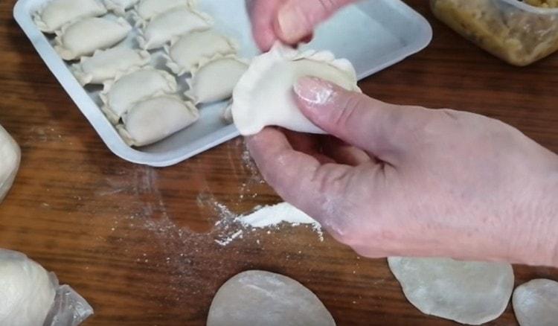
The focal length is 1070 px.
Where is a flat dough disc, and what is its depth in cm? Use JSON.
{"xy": [454, 287], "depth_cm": 75.4}
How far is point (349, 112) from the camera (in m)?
0.64
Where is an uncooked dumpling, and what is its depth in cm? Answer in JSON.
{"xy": [278, 84], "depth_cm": 69.5}
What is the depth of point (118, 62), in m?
0.91
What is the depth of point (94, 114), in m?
0.83
